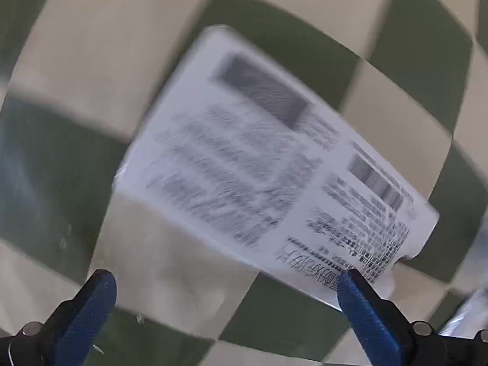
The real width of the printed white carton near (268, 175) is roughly 0.072 metres.
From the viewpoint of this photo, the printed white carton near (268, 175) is 0.099 metres away.
